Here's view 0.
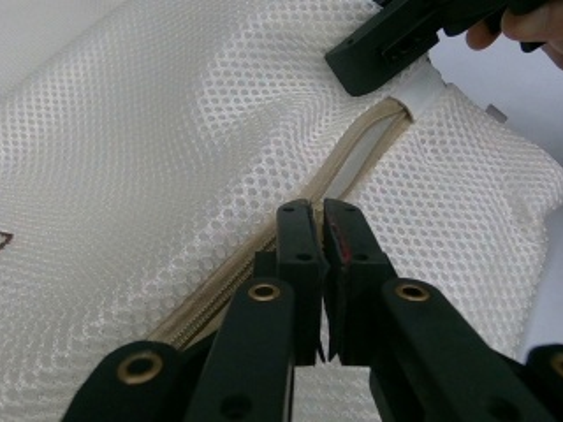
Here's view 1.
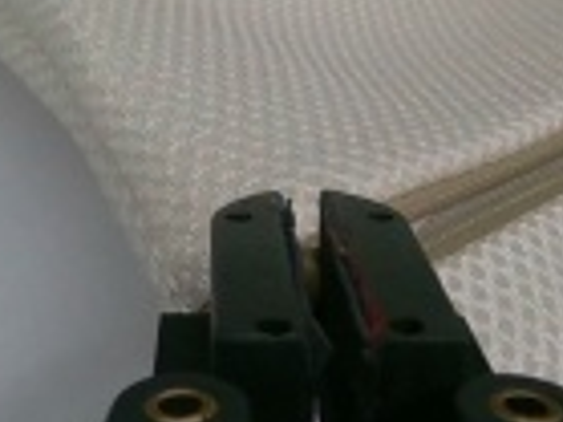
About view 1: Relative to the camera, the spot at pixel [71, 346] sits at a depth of 190 millimeters.
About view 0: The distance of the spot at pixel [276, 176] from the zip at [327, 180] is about 22 millimeters.
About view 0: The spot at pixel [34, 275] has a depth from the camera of 134 millimeters.
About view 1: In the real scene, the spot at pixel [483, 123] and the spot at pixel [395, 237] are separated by 101 millimeters, point to point.
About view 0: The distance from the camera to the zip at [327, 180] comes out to 140 millimeters.
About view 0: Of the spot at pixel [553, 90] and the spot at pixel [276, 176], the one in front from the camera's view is the spot at pixel [276, 176].
